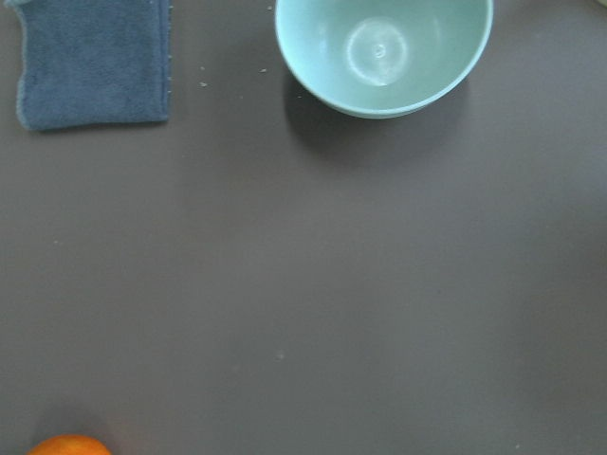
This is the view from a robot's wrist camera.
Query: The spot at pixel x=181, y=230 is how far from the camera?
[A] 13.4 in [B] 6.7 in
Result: A
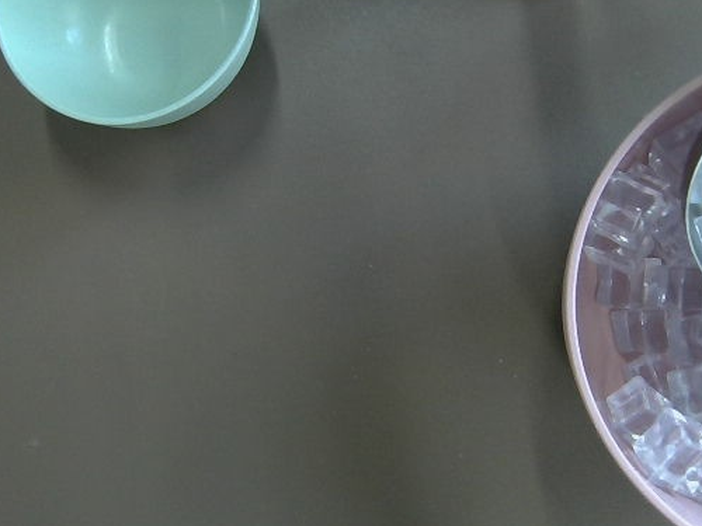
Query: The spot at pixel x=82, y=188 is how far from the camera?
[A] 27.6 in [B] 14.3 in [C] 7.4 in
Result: B
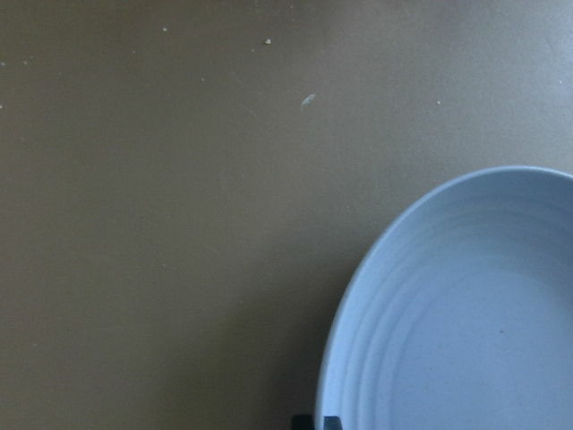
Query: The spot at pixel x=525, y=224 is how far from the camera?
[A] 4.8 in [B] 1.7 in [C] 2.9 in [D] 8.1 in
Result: D
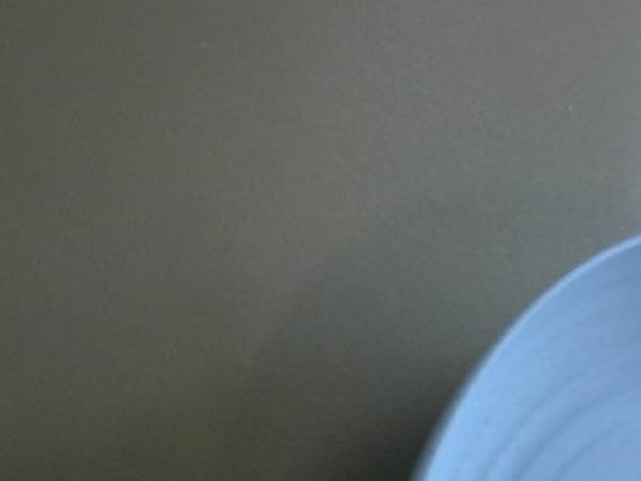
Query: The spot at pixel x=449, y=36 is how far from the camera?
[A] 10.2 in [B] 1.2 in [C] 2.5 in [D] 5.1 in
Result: A
